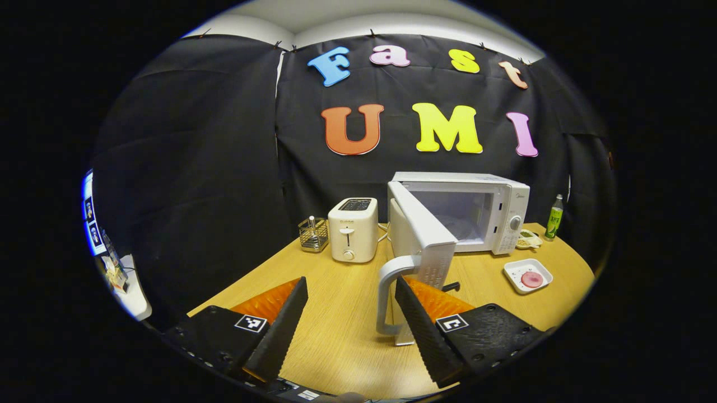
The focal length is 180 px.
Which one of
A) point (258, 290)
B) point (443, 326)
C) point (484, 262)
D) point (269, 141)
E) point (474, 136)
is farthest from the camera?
point (269, 141)

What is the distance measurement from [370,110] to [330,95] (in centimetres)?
23.9

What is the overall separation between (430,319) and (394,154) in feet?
2.557

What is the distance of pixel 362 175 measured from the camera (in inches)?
31.78

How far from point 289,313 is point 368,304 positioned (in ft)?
0.903

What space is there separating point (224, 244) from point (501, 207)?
3.437 ft

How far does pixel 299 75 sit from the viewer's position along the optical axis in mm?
726

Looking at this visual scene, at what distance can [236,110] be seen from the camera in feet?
1.922

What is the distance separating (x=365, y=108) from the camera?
0.745 m

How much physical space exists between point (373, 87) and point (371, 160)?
444 millimetres

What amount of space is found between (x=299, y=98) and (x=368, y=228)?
2.764 ft

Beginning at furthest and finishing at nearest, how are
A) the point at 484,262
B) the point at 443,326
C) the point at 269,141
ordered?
the point at 269,141
the point at 484,262
the point at 443,326

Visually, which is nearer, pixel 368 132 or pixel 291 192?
pixel 368 132

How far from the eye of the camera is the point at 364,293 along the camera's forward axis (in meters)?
0.344

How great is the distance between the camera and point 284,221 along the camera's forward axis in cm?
88.2

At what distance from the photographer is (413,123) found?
0.725m

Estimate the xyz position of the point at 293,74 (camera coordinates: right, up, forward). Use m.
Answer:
(-0.368, 0.852, 0.724)

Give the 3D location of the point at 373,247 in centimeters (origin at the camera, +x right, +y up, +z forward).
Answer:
(4.5, -13.3, 47.8)

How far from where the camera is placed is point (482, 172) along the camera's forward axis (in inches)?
27.05

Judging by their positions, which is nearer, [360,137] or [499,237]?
[499,237]

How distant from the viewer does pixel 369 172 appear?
0.799 m

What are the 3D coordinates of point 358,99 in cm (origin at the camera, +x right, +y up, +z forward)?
(0.6, 58.4, 74.3)

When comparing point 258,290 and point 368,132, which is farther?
point 368,132
